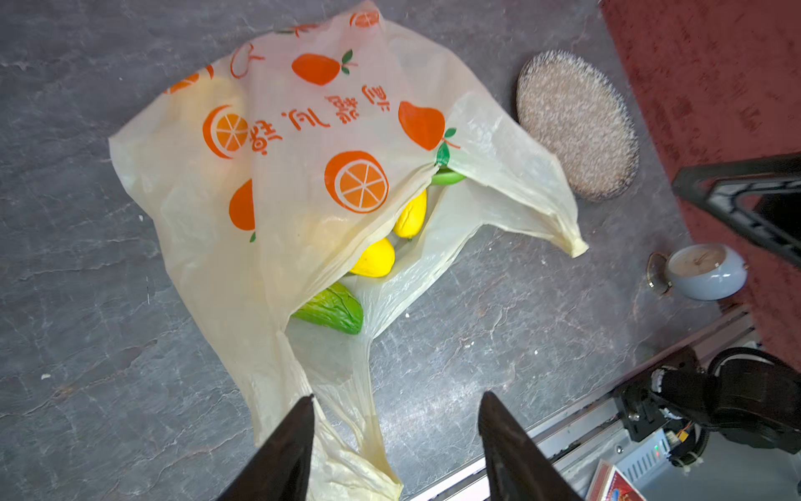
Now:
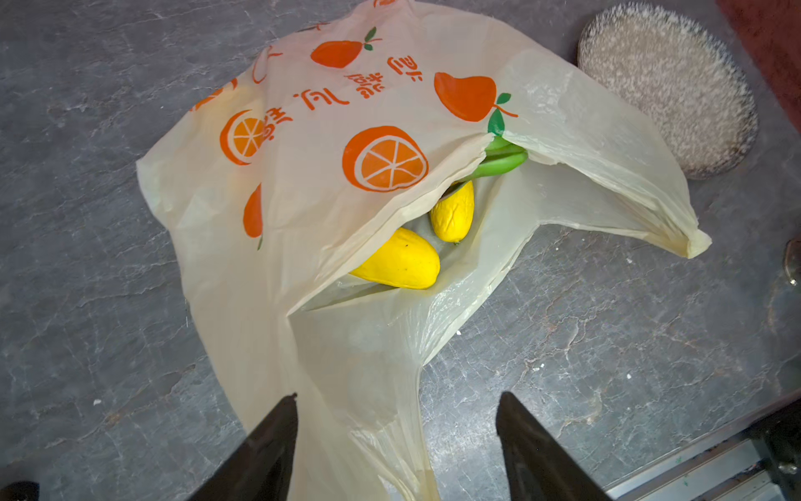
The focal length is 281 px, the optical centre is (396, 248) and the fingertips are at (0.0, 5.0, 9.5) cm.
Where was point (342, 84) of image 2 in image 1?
[324, 107]
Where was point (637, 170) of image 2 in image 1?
[543, 194]
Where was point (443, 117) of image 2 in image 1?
[403, 144]
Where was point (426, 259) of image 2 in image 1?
[384, 253]
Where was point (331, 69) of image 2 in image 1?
[312, 86]
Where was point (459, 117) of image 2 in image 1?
[416, 142]
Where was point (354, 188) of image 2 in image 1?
[334, 203]
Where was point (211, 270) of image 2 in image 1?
[197, 252]
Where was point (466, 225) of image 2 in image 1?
[419, 223]
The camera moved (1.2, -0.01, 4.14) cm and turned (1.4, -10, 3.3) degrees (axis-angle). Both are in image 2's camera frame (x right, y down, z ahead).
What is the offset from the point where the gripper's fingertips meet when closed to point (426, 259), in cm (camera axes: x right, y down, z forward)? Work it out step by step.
Same point in image 1: (384, 253)
Lens distortion: small
With the camera's turn undone = (384, 253) rotated by (-1.4, 10, -3.3) degrees = (434, 259)
Disparity in x = 434 − 426 = 8 px, too small to triangulate
Depth ≈ 25.7 cm
Right of the camera = (x − centre x) × depth ÷ focal length = (426 − 396) × 25.7 ÷ 281 = 2.7 cm
Down from the camera = (y − centre y) × depth ÷ focal length = (259 − 248) × 25.7 ÷ 281 = 1.0 cm
Offset = (right, down, depth) − fingertips = (2.7, 1.0, 25.7) − (0.0, 5.0, 9.5) = (2.7, -4.0, 16.2) cm
Between the fingers? no
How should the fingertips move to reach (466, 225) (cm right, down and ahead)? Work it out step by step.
Same point in image 1: (419, 223)
Lens distortion: small
With the camera's turn undone = (419, 223) rotated by (-1.4, 10, -3.3) degrees = (468, 227)
Disparity in x = 468 − 466 = 2 px, too small to triangulate
Depth ≈ 28.1 cm
Right of the camera = (x − centre x) × depth ÷ focal length = (466 − 396) × 28.1 ÷ 281 = 7.0 cm
Down from the camera = (y − centre y) × depth ÷ focal length = (225 − 248) × 28.1 ÷ 281 = -2.3 cm
Offset = (right, down, depth) − fingertips = (7.0, -2.3, 28.1) − (0.0, 5.0, 9.5) = (7.0, -7.3, 18.6) cm
Between the fingers? no
